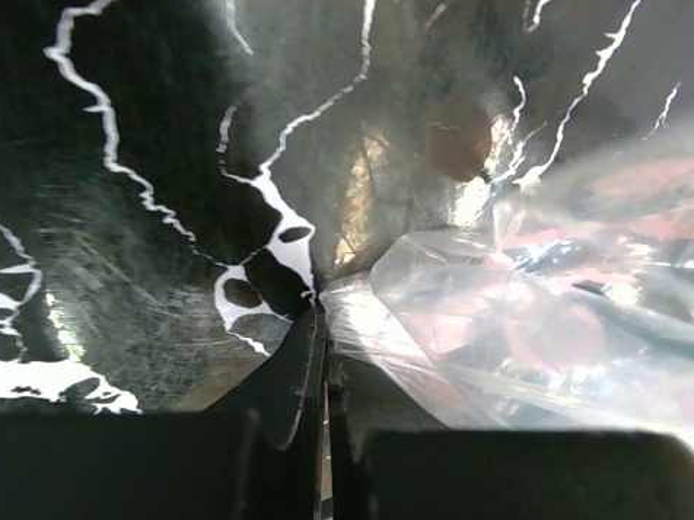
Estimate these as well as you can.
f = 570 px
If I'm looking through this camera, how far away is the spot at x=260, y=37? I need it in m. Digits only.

0.085

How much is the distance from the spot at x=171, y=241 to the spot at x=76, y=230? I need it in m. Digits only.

0.017

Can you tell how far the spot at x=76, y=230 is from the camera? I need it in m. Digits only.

0.096

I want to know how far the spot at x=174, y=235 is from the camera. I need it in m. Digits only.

0.107

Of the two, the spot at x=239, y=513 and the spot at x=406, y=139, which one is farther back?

spot at x=406, y=139

